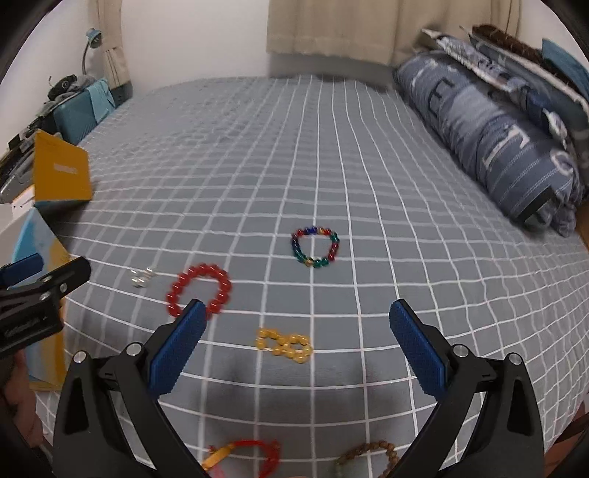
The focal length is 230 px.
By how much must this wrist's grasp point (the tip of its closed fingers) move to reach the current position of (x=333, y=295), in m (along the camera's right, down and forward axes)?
(0.034, 0.023, 0.108)

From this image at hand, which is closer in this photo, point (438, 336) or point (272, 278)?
point (438, 336)

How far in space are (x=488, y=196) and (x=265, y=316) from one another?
58.1cm

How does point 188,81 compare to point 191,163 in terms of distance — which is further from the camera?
point 188,81

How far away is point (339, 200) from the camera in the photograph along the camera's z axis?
354mm

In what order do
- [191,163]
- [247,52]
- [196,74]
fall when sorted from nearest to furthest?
1. [191,163]
2. [247,52]
3. [196,74]

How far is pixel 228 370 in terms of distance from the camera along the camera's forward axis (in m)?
0.177

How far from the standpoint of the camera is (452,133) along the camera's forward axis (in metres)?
0.500

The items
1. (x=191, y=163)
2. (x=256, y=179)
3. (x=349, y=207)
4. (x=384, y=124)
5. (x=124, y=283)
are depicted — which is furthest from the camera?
(x=384, y=124)

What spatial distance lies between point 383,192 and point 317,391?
33.0cm

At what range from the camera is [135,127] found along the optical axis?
61.0cm

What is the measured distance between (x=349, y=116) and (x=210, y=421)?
802mm

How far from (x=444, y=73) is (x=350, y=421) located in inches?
35.72

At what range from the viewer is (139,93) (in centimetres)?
84.0

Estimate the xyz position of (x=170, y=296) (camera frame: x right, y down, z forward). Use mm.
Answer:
(-143, 63, 213)

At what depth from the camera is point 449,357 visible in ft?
0.203

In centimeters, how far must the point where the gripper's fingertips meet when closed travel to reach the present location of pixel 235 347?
11.2

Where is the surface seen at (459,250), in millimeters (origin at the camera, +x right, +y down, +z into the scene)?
(237, 17, 281)

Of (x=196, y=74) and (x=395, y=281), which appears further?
(x=196, y=74)

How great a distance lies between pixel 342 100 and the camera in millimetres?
718

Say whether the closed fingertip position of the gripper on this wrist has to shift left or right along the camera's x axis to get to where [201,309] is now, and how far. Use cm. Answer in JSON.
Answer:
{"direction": "left", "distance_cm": 5.0}

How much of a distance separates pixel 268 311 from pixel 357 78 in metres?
1.082

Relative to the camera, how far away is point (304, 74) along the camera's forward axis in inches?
33.06

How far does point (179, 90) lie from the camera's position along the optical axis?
0.773m

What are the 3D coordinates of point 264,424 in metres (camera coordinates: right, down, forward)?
(-0.031, 0.161, 0.146)

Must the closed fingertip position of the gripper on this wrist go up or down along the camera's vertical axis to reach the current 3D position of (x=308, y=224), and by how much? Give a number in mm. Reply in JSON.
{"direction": "up", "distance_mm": 57}

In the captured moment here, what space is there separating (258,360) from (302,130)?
0.554 meters
